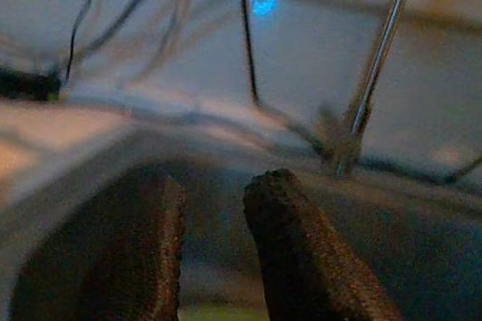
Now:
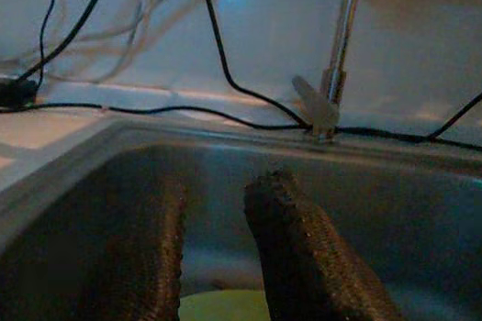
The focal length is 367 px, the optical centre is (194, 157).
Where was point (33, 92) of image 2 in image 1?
[59, 87]
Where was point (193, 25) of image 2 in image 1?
[224, 39]
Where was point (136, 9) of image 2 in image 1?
[170, 16]
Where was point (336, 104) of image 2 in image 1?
[359, 135]
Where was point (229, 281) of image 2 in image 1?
[231, 299]
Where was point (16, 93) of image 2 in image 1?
[41, 86]
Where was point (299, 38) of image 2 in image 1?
[329, 65]
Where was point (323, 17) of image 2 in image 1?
[356, 48]
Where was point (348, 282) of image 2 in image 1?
on the gripper
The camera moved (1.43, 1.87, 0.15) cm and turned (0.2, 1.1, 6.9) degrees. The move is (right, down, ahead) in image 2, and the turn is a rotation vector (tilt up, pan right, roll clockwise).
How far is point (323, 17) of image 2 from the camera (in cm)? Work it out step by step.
Match in image 1: (356, 48)
Lens distortion: small
Corrected for the turn = (356, 48) rotated by (-0.2, -1.1, -6.9) degrees = (333, 32)
Disparity in y = 32 − 17 = 15 px
Pixels from centre = 32 − 157 = -125 px
Depth = (focal length × move down − pixels from centre × move ahead) ÷ disparity = (367 × 1.87 − (-125) × 0.15) ÷ 15 = (686.29 − (-18.75)) ÷ 15 = 705.04 ÷ 15 = 47.0 cm
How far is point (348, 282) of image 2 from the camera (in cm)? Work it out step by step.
Match in image 1: it moves with the camera, so can't triangulate
Estimated depth ≈ 6.2 cm
